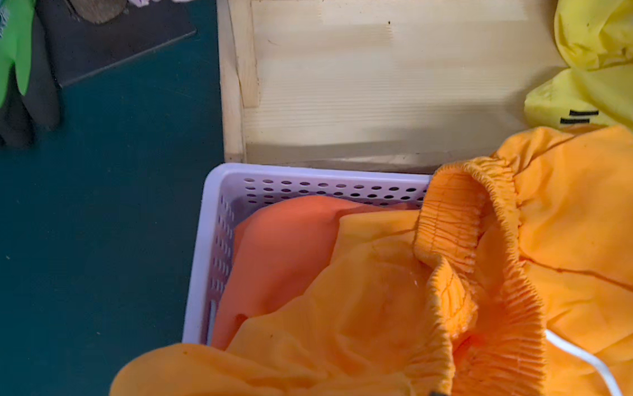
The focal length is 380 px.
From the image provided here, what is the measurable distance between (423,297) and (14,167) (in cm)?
37.3

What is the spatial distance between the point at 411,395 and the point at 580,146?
0.24m

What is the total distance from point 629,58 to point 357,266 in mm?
378

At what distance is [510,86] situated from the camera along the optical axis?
417 mm

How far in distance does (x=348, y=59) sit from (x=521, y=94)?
0.20 metres

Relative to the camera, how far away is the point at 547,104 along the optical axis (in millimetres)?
375

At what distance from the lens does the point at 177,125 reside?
1.218 ft

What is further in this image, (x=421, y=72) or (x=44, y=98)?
(x=421, y=72)

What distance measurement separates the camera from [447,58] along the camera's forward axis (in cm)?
41.7

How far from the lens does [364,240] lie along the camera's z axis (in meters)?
0.27

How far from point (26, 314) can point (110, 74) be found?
21.7 cm

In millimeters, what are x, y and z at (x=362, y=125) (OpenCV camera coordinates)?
(47, -69, 384)

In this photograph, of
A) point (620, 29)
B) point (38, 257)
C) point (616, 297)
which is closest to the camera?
point (616, 297)

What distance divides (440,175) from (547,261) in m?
0.09

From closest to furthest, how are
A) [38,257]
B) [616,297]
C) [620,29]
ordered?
[616,297] < [38,257] < [620,29]

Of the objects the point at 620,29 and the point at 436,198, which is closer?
the point at 436,198

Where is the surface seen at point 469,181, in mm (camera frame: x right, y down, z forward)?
(110, -11, 268)

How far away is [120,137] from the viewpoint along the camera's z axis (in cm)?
36.6

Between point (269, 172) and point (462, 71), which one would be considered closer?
point (269, 172)

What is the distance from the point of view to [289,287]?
25.8cm

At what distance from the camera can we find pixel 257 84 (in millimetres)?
347

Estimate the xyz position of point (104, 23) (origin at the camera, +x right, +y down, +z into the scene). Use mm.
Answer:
(-217, -168, 392)

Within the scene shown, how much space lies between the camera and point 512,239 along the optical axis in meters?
0.23
